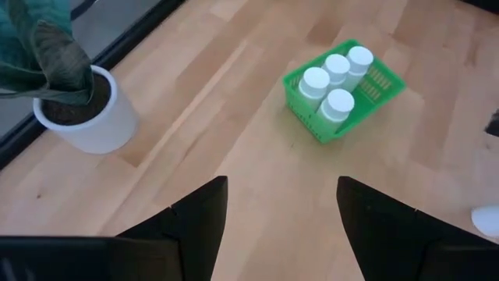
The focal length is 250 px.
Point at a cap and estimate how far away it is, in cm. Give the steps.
Pixel: (361, 58)
Edge pixels: (360, 46), (360, 72)
Apparent size = 72 - 46 = 26 px
Physical size ~ 4.0 cm
Depth = focal length * physical size / apparent size = 250 * 4.0 / 26 = 38.5 cm
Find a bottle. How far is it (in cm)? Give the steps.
Pixel: (314, 82)
Edge pixels: (306, 100), (322, 69)
Apparent size = sqrt((322 - 306)**2 + (100 - 69)**2) = 35 px
Physical size ~ 4.7 cm
Depth = focal length * physical size / apparent size = 250 * 4.7 / 35 = 33.6 cm
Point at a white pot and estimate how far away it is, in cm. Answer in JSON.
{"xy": [101, 135], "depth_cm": 31.6}
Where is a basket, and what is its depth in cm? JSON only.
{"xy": [382, 85], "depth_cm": 39.4}
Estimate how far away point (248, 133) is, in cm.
38.2
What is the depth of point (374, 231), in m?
0.075
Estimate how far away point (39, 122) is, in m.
0.348
